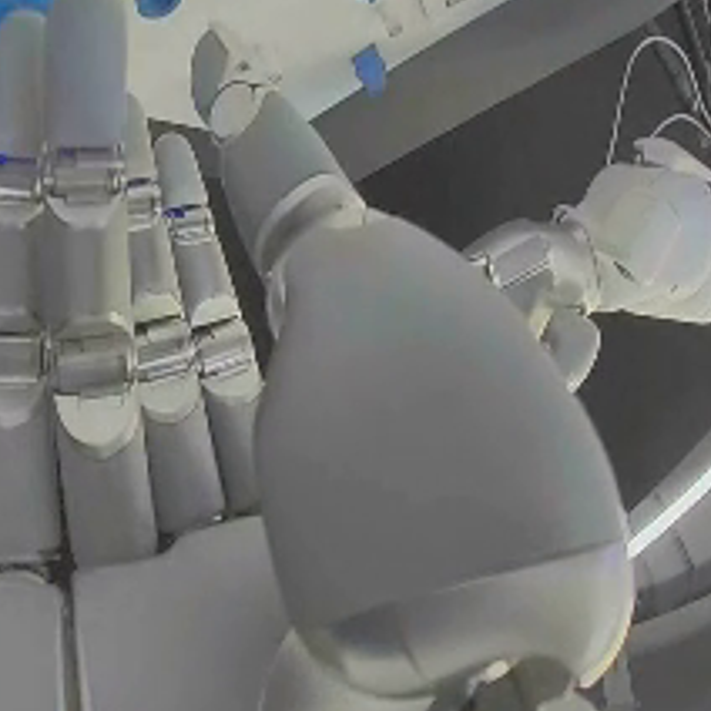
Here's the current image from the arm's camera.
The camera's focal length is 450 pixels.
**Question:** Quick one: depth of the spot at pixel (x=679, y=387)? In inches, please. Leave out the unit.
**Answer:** 43.2

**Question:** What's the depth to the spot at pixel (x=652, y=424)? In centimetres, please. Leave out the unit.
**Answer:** 112.8

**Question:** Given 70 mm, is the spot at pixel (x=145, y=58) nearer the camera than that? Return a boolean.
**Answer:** false

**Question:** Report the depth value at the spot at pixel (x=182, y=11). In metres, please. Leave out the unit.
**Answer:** 0.155

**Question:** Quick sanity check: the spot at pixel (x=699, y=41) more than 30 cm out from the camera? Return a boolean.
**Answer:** true

